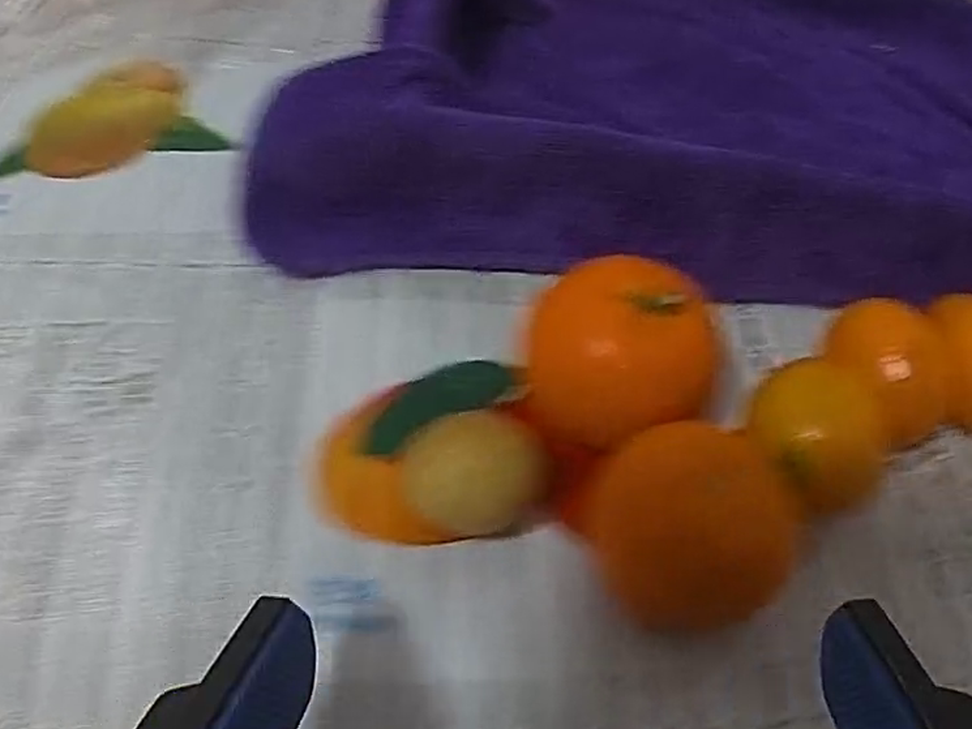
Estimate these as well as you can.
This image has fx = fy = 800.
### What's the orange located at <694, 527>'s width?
36 millimetres

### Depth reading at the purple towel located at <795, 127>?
267 millimetres

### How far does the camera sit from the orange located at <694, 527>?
133 millimetres

